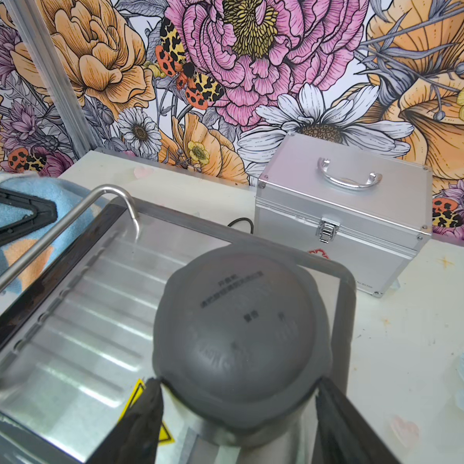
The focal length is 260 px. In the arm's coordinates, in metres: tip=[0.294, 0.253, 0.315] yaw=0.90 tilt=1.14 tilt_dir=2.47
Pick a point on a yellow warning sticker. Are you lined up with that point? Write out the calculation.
Yellow warning sticker: at (168, 439)
Where the gripper would land if lowered vertically: (242, 391)
Offset right in the image: about -0.035 m
Offset up in the image: about -0.011 m
Image right, in the arm's axes = (cos(yaw), sin(yaw)) = (cos(0.90), sin(0.90)) = (0.622, 0.783)
Image up, in the arm's axes = (-sin(yaw), cos(yaw)) = (-0.783, 0.622)
Move = offset right * image right + offset up * image up = -0.035 * (0.622, 0.783) + (-0.011) * (-0.783, 0.622) = (-0.013, -0.034) m
Goal = tip + move = (0.294, 0.253) + (-0.013, -0.034) = (0.281, 0.219) m
Length of the move = sqrt((-0.013)^2 + (-0.034)^2) = 0.036 m
Lined up (within 0.02 m)? 0.036 >= 0.02, so no
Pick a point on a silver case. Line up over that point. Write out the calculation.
Silver case: at (379, 218)
Where the gripper would land if lowered vertically: (242, 391)
Offset right in the image: about 0.197 m
Offset up in the image: about 0.241 m
Image right, in the arm's axes = (cos(yaw), sin(yaw)) = (cos(0.90), sin(0.90)) = (0.622, 0.783)
Image up, in the arm's axes = (-sin(yaw), cos(yaw)) = (-0.783, 0.622)
Move = offset right * image right + offset up * image up = 0.197 * (0.622, 0.783) + 0.241 * (-0.783, 0.622) = (-0.066, 0.304) m
Goal = tip + move = (0.294, 0.253) + (-0.066, 0.304) = (0.228, 0.557) m
Length of the move = sqrt((-0.066)^2 + 0.304^2) = 0.311 m
Lined up before moving (within 0.02 m)? 0.311 >= 0.02, so no
